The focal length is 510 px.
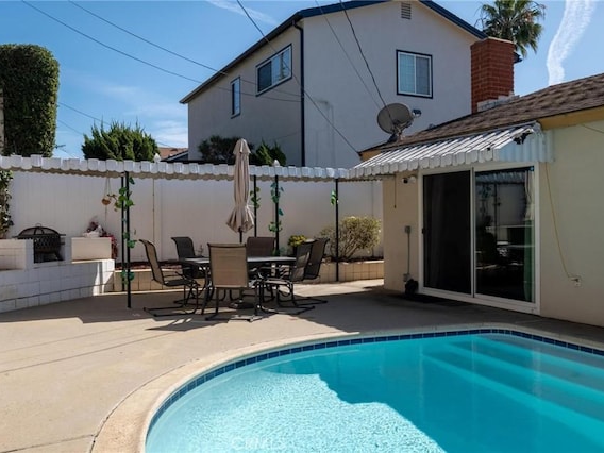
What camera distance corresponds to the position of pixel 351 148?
21074 mm

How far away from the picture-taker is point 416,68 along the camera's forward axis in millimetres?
22173

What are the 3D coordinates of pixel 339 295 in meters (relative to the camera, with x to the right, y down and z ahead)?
(0.93, 1.70, 12.75)

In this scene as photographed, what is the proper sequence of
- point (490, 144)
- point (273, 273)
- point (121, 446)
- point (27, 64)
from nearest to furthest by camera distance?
point (121, 446), point (490, 144), point (273, 273), point (27, 64)

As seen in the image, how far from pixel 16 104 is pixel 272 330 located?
12515mm

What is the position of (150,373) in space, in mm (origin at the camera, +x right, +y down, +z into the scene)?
(-1805, 1754, 6111)

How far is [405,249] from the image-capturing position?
43.4 feet

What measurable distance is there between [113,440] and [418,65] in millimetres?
21039

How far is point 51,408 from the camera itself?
16.3 ft

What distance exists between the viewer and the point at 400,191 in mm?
13431

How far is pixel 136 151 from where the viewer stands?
67.5ft

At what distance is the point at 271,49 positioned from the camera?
22.4 meters

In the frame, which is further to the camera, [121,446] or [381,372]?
[381,372]

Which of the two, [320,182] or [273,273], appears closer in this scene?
[273,273]

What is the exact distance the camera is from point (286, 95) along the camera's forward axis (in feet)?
70.2

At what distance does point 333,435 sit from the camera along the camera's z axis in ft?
17.6

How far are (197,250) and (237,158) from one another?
17.6ft

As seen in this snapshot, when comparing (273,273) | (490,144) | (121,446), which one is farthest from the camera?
(273,273)

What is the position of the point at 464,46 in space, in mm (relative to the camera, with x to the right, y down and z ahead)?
(7222, -8030, 23030)

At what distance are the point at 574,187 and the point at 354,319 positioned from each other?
452 centimetres

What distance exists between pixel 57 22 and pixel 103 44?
287cm

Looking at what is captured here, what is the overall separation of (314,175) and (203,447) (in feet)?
31.3

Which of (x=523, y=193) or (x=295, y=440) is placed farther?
(x=523, y=193)
